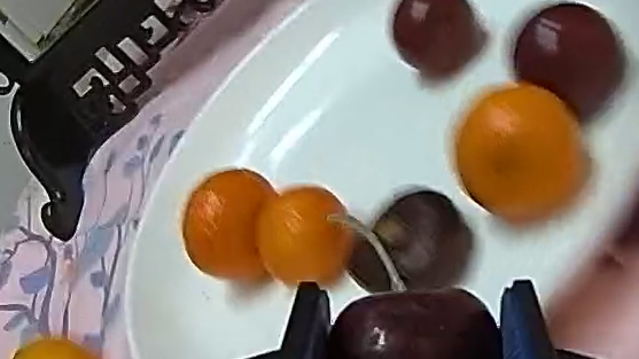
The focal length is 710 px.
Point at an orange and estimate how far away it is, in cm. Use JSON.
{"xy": [522, 165], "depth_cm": 20.3}
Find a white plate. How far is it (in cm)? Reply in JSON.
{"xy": [325, 103], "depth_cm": 35.1}
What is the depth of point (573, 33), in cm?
22.5
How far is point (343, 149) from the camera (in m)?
0.322
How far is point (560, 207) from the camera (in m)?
0.220
